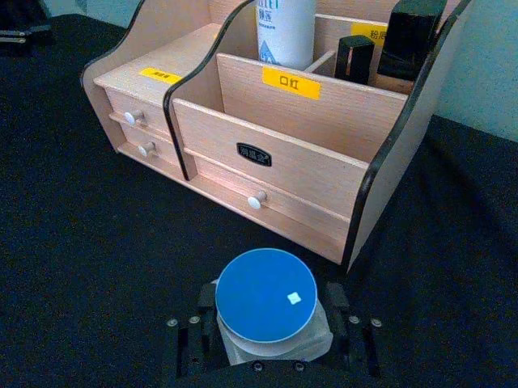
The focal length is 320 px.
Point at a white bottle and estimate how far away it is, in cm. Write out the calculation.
Location: (285, 20)
Endpoints: (258, 35), (313, 35)
Size in pixels = 313 - 258 = 55 px
Actual size ~ 4.2 cm
Distance = focal length * actual size / size in pixels = 320 * 4.2 / 55 = 24.4 cm
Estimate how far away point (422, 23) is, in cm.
18.6
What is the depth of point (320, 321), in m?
0.144
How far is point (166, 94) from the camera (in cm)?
24.7
